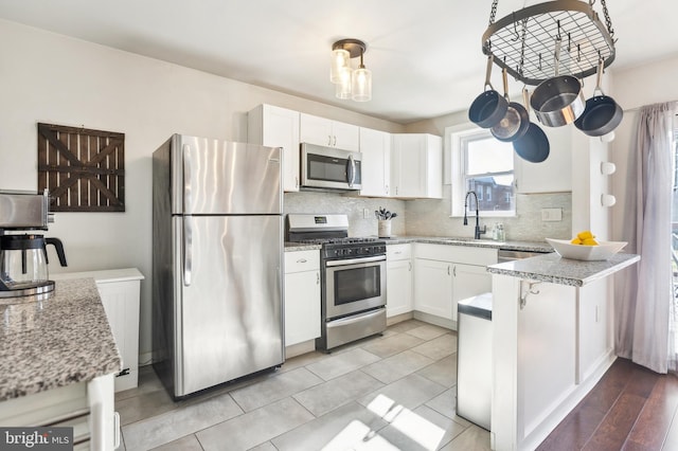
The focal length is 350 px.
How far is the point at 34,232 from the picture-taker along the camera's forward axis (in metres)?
2.35

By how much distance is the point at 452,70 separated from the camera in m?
2.96

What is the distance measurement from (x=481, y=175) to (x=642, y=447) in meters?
2.77

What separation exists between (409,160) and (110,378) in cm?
374

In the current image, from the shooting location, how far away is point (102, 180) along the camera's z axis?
8.48 feet

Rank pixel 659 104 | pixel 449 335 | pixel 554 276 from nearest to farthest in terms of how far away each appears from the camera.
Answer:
pixel 554 276 → pixel 659 104 → pixel 449 335

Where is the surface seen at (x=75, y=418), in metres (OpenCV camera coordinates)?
(-0.54, 0.40, 0.73)

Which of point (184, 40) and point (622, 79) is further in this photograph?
point (622, 79)

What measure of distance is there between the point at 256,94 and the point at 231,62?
50 cm

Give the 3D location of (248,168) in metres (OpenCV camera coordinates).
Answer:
(-0.64, -0.40, 2.47)

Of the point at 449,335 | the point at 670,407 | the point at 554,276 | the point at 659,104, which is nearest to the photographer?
the point at 554,276

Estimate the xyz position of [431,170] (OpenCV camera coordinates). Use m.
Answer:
(1.09, -0.64, 4.12)

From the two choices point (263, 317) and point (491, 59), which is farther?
point (263, 317)

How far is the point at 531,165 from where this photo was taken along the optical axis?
10.6 ft

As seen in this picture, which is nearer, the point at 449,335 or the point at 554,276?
the point at 554,276

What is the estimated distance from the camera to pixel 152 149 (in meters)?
2.78

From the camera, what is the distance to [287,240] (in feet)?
11.4

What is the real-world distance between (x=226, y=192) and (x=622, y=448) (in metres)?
2.67

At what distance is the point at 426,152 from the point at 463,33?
1784 millimetres

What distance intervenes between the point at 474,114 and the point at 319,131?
198 centimetres

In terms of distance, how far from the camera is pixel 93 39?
8.12 ft

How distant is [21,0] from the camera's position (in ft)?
6.66

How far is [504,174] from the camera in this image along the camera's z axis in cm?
379
